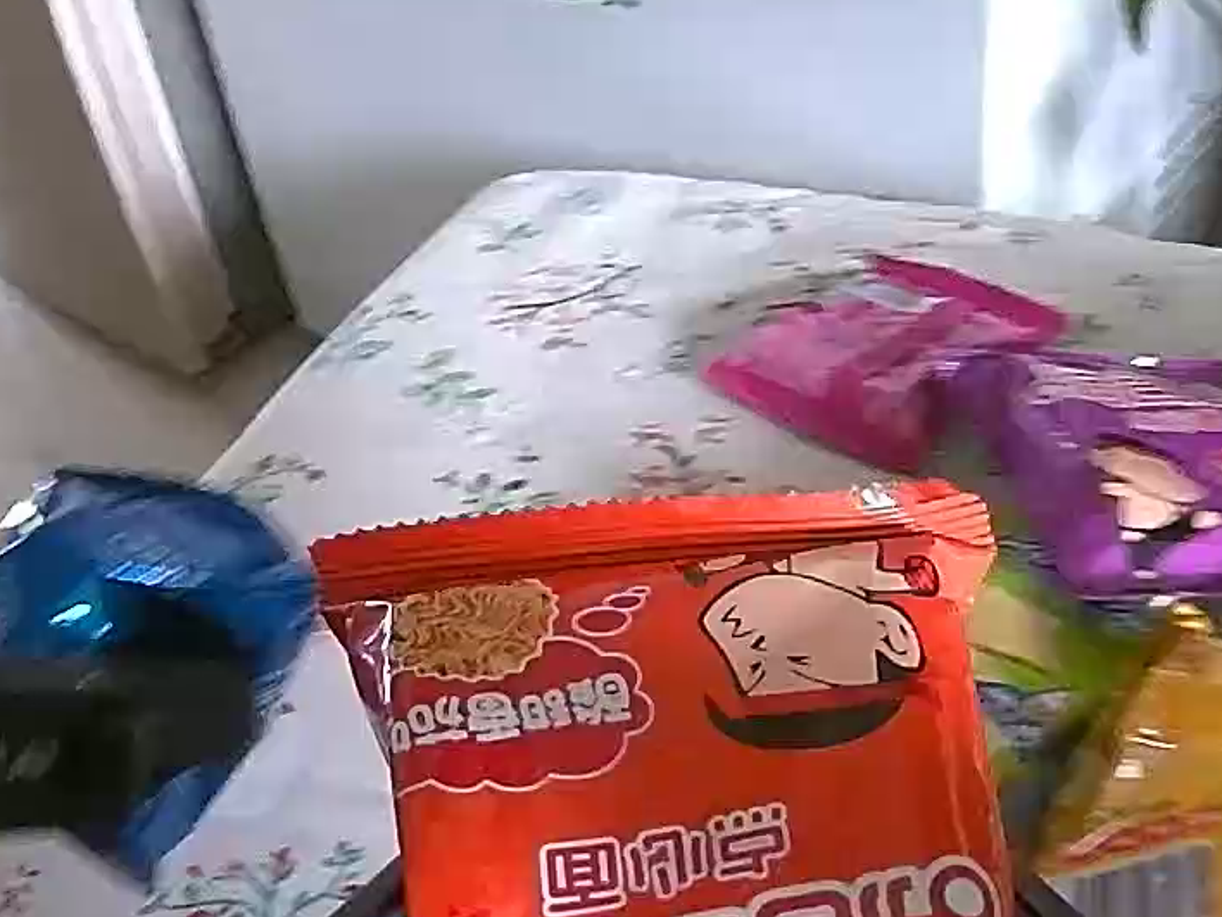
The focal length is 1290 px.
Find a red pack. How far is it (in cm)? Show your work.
Position in the image: (699, 834)
Opposite edges: (406, 896), (996, 818)
Size in the image = sqrt((996 - 406)**2 + (896 - 818)**2) = 595 px
Real size ~ 5.8 cm
Depth = focal length * real size / size in the image = 1290 * 5.8 / 595 = 12.6 cm
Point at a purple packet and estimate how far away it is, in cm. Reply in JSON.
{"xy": [1150, 493], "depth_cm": 26.3}
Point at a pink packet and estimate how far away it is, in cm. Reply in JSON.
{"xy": [853, 366], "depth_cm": 34.8}
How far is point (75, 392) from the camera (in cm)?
87.7
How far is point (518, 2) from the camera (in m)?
0.50
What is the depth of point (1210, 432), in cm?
29.2
